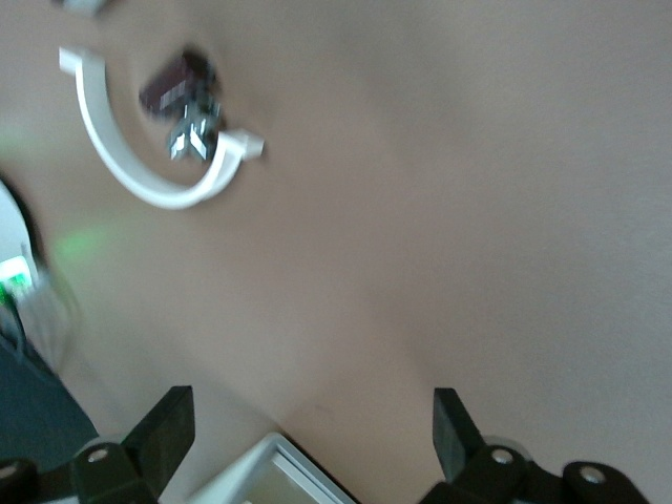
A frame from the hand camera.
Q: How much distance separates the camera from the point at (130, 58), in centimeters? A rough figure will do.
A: around 34 centimeters
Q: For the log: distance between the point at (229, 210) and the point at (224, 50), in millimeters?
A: around 128 millimeters
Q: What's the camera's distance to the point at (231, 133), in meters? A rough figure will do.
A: around 0.32 meters
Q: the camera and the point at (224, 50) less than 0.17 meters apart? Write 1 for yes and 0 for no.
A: 0
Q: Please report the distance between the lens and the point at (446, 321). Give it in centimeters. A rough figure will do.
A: around 32 centimeters
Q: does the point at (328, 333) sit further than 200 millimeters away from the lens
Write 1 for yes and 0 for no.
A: 1
